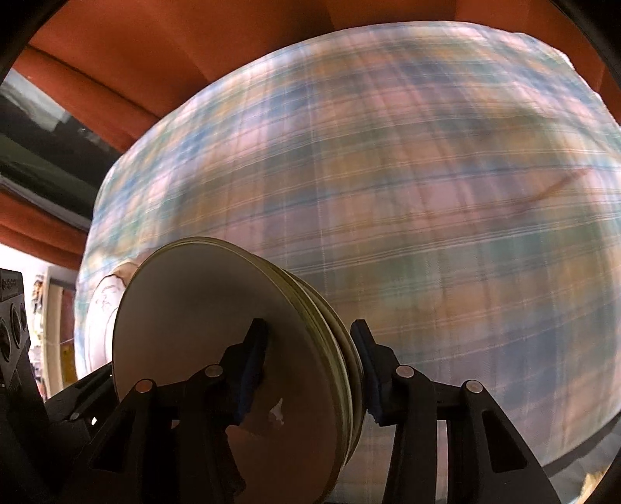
Estimate depth: pixel (417,107). (in cm) A rough figure will do.
18 centimeters
How far does the camera sit from pixel (401,73) (cm)? A rough figure will do.
20 centimeters
What is the depth value of pixel (157,123) (cm)? A rough figure will do.
38 centimeters
